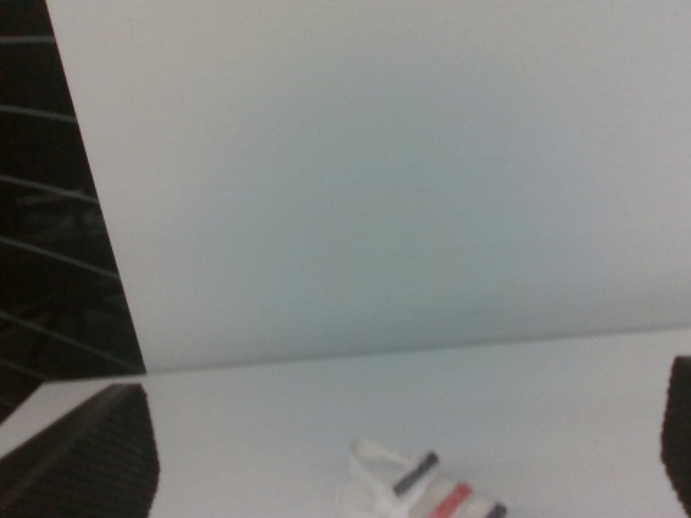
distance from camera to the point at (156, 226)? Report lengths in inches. 24.5
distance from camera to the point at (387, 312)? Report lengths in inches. 25.4
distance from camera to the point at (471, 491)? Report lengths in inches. 15.9
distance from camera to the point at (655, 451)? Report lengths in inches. 16.7
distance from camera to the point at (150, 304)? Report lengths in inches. 25.6
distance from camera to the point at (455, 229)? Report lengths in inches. 24.1
